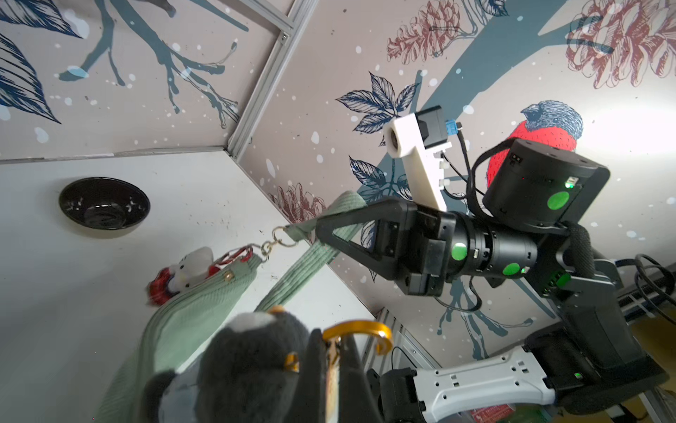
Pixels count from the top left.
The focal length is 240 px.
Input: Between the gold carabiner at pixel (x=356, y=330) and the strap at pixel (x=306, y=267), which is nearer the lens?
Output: the gold carabiner
